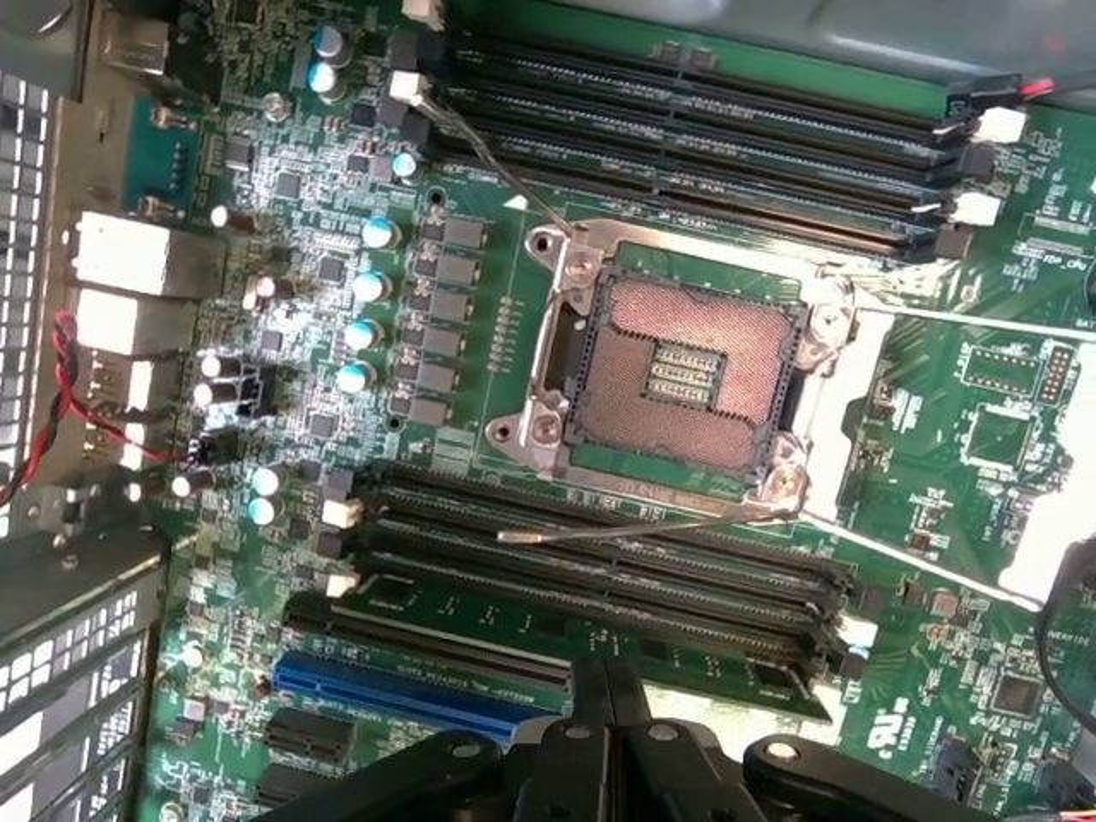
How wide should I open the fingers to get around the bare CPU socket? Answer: Around 5.8 cm across.
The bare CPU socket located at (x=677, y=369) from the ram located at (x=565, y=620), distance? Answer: Approximately 8.1 cm.
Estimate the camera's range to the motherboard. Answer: I'd say 20.2 cm.
